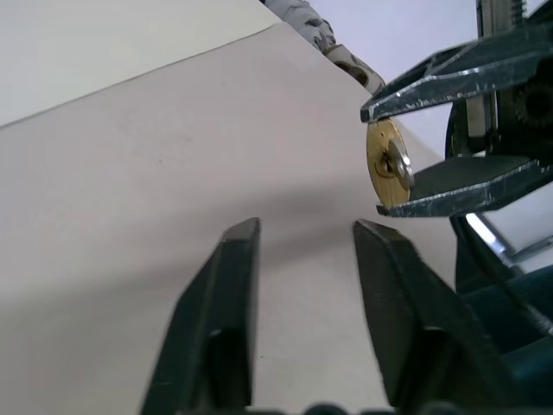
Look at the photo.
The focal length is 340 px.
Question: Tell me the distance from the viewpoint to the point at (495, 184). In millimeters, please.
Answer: About 106 millimeters

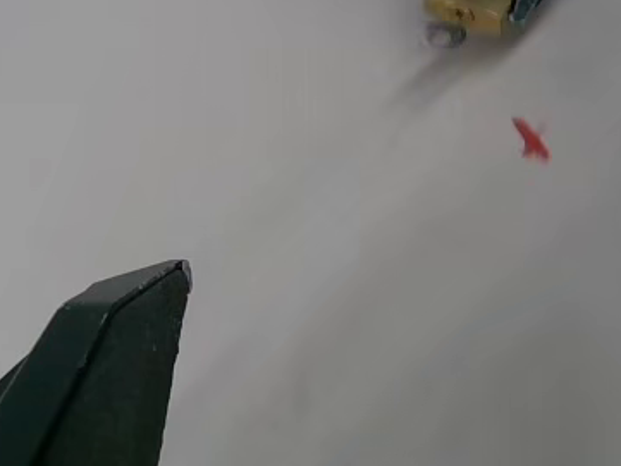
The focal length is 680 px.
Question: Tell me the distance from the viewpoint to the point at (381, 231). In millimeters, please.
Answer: About 185 millimeters

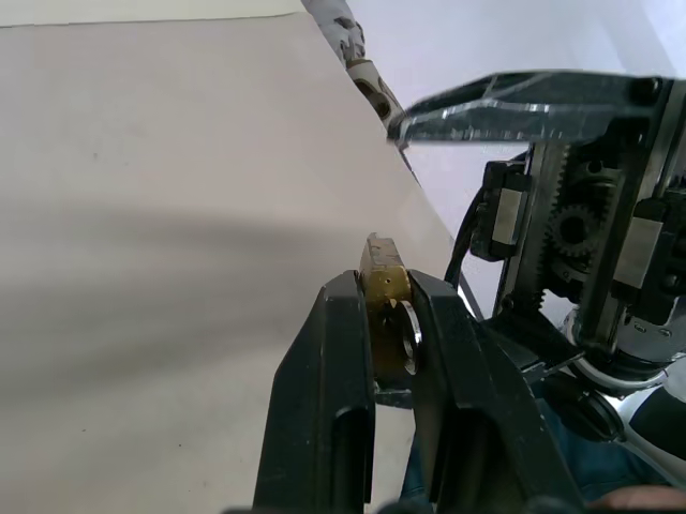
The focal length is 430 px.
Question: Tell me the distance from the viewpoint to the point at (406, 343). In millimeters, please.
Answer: About 81 millimeters

